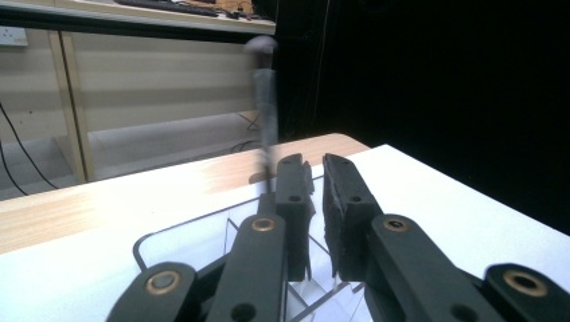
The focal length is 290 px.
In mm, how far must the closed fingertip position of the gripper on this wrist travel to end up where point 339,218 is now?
33

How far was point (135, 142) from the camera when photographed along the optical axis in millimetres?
1637

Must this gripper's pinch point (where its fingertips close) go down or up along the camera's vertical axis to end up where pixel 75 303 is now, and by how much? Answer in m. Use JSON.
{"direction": "down", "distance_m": 0.085}

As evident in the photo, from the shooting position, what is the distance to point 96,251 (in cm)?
22.3

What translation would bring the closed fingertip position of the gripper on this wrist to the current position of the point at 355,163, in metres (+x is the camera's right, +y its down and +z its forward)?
(0.095, -0.005, 0.321)

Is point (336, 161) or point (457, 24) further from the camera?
point (457, 24)

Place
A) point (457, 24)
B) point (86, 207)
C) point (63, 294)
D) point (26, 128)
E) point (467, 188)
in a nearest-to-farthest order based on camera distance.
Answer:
point (63, 294)
point (86, 207)
point (467, 188)
point (457, 24)
point (26, 128)

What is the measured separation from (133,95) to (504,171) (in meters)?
1.471

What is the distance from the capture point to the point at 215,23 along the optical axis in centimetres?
133.9

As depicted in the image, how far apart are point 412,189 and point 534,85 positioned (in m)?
0.721

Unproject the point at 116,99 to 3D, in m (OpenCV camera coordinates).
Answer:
(-0.746, -0.271, 1.281)

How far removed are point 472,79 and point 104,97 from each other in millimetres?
1409

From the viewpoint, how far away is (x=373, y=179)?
0.399 metres

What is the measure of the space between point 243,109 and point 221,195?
1497 mm

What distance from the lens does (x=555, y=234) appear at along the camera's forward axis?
35.5 centimetres

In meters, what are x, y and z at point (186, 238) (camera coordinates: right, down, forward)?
(-0.041, 0.032, 0.121)

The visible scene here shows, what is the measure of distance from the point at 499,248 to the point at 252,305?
360 millimetres

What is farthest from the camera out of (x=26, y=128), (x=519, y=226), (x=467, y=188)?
(x=26, y=128)

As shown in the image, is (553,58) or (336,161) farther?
(553,58)

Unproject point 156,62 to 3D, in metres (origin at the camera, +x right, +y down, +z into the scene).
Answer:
(-0.581, -0.447, 1.311)

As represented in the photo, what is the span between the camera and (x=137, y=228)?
250mm

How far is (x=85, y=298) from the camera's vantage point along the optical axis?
0.190m

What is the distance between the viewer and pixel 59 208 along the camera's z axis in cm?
28.6

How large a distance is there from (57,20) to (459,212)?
97.1cm

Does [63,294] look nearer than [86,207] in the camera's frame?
Yes

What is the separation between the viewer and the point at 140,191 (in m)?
0.328

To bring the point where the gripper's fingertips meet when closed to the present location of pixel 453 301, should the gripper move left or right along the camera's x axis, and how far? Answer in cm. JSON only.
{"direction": "right", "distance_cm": 2.0}
